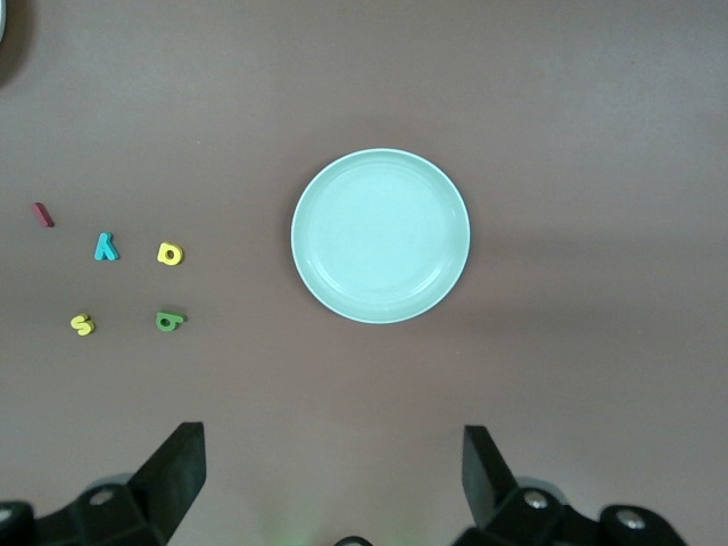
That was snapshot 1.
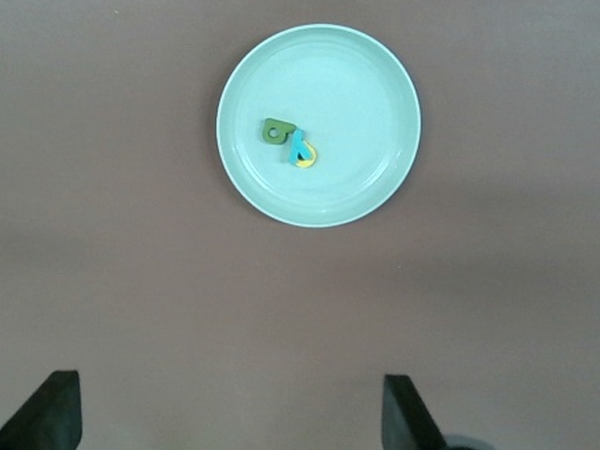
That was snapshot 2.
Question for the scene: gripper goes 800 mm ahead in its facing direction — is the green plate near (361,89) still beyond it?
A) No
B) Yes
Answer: A
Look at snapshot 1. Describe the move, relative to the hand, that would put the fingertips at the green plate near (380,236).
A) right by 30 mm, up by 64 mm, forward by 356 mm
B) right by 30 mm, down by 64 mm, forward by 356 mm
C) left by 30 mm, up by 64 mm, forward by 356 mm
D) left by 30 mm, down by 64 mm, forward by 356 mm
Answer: A
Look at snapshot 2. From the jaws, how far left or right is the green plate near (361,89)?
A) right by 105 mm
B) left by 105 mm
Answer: A
